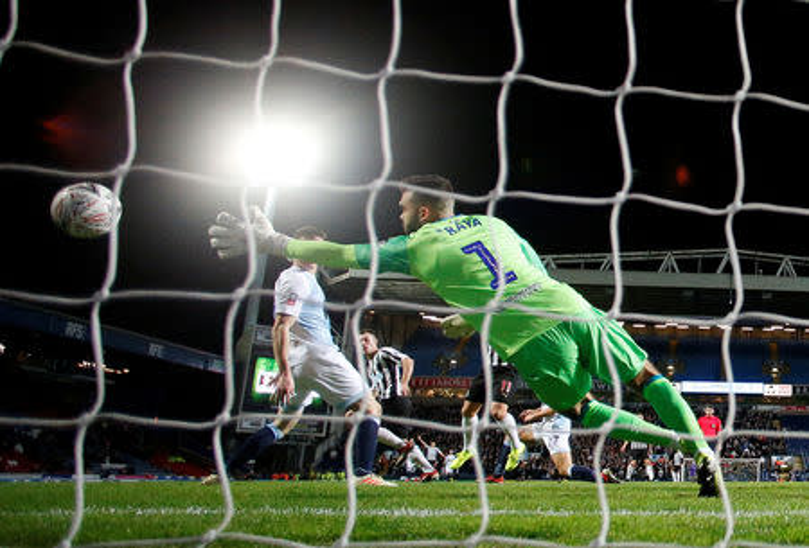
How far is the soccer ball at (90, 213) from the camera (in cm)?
357.6
